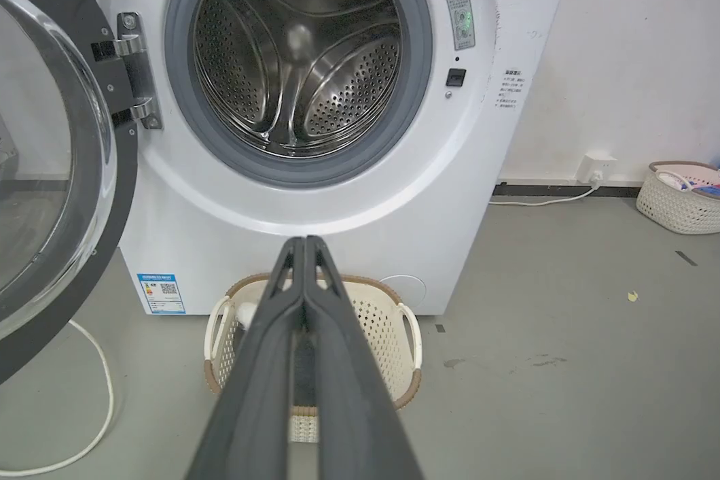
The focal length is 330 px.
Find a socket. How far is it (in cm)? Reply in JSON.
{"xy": [598, 161], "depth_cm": 103.0}
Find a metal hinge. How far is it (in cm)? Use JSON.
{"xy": [130, 45], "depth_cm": 38.8}
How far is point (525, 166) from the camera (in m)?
1.071
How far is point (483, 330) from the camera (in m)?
0.687
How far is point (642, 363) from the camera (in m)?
0.620
